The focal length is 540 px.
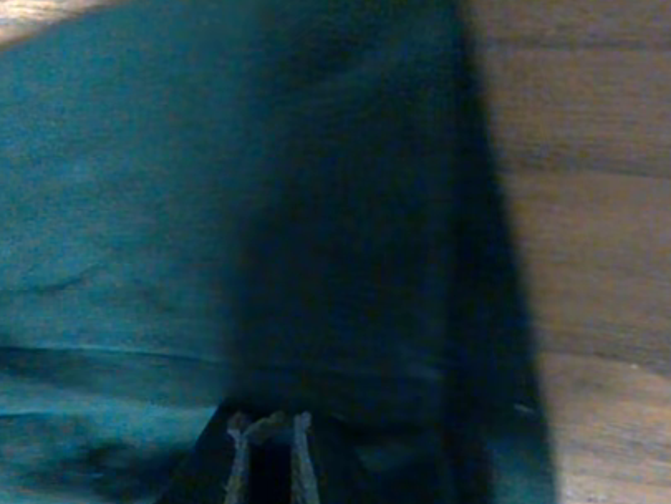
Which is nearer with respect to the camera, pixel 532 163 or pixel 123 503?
pixel 532 163

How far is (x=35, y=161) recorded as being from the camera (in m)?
0.093

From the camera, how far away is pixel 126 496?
0.112m

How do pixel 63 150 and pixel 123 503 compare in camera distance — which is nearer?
pixel 63 150

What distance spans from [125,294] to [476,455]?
0.071 metres

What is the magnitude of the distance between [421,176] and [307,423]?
4.2 cm

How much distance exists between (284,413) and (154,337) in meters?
0.029

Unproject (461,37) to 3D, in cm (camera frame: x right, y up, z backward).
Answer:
(1.8, 3.2, -8.2)

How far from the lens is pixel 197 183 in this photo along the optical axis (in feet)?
0.299

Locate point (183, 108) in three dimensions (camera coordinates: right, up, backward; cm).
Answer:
(-2.6, 2.4, -8.8)

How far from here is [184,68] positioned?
0.281 ft

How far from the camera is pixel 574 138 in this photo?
86mm

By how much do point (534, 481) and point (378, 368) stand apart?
0.035 m

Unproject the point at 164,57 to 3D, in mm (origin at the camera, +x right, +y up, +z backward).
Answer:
(-28, 32, -85)

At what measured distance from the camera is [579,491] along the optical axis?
102 millimetres

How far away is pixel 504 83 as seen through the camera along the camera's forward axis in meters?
0.084

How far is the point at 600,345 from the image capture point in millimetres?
94

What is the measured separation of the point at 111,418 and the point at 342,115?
7.6 centimetres

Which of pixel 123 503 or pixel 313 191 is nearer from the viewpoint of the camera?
pixel 313 191

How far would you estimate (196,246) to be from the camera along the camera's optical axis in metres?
0.094
